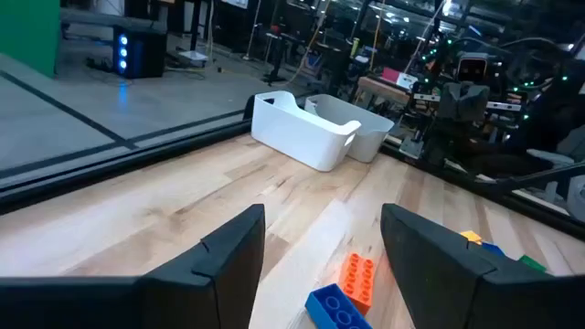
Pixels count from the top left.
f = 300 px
<question>Tell me how to nudge the arm so it's aiming right at the blue block seen at [325, 313]. Use centimeters. Just the number. Use signs: + is right and up.</question>
<answer>[+1.5, -13.8]</answer>
<question>How far ahead of your fingertips is the blue block seen at [325, 313], counting only the way the gripper faces, in centimeters? Just the number.</question>
<answer>8.8</answer>
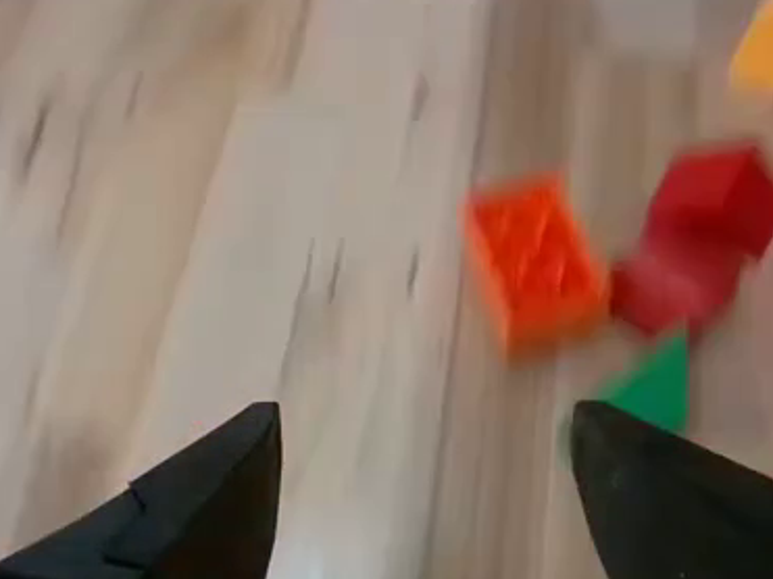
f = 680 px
<question>How far ahead of your fingertips is the smooth red block seen at [674, 282], counting only the way the gripper faces, in centimeters? Just the number.</question>
<answer>9.5</answer>
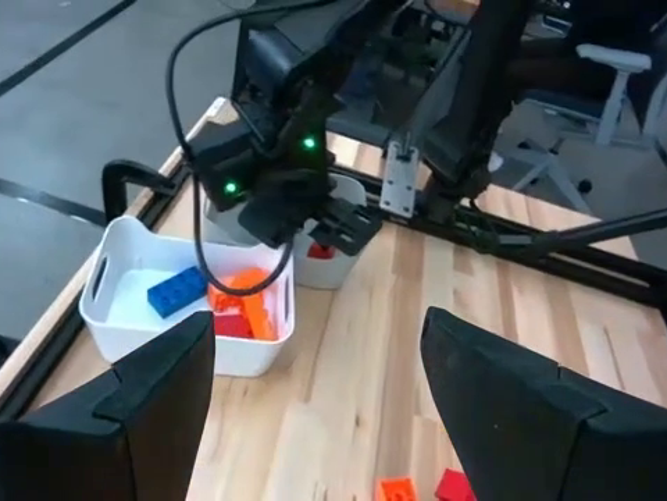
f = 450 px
<question>How far ahead of your fingertips is the white plastic tray seen at [142, 256], counting only the way the gripper faces, in centimeters? Just the number.</question>
<answer>39.3</answer>
